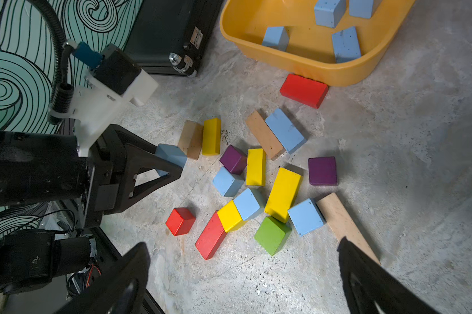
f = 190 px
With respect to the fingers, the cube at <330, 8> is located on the right.
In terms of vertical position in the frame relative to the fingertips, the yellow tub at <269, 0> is further up.
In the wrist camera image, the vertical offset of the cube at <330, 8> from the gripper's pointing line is 12 cm up.
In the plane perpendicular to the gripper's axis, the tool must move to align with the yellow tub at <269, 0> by 5 cm right and 15 cm up.
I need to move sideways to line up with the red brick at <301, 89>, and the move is 9 cm right.
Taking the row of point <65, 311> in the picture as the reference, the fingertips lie above it.
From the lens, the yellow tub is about 35 cm away.
